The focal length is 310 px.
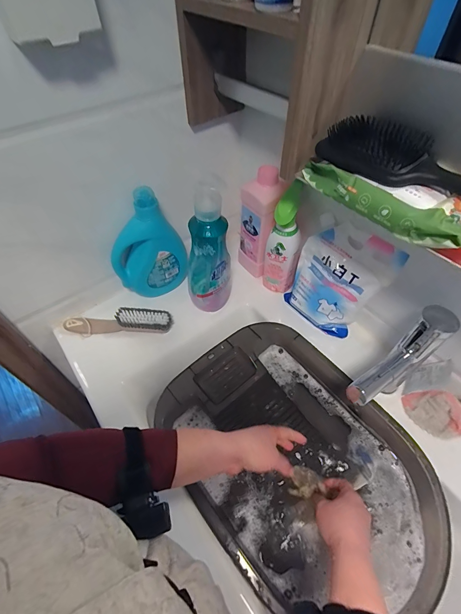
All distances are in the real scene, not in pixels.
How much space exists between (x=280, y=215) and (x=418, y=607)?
596 mm

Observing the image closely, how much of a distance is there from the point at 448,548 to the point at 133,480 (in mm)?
449

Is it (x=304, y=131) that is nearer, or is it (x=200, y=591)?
(x=200, y=591)

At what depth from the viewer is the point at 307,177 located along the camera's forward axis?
0.42 meters

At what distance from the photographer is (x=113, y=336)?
64.5 centimetres

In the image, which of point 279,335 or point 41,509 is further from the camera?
point 279,335

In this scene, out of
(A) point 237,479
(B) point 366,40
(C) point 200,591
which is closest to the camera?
(C) point 200,591

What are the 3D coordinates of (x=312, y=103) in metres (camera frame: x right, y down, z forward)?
(0.101, -0.251, 0.380)

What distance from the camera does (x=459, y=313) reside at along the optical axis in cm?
54.2

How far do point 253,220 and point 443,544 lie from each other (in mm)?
607

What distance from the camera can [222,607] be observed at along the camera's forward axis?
1.038 ft

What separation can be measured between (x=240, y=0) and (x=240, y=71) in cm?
15.9

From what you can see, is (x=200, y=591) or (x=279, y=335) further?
(x=279, y=335)

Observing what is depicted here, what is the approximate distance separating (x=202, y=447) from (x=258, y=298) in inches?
15.11

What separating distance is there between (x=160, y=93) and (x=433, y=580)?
83.4 cm

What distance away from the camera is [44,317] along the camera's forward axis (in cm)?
63.1

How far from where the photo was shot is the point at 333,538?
0.38 meters

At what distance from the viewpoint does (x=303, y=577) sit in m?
0.44

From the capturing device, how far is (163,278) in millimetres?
672

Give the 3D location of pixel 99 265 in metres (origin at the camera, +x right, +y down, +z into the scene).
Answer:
(-0.274, -0.086, 0.645)

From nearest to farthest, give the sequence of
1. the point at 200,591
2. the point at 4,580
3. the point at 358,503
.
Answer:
the point at 4,580, the point at 200,591, the point at 358,503

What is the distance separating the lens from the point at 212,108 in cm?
55.9

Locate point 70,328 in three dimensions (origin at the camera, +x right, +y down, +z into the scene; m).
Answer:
(-0.326, 0.044, 0.629)
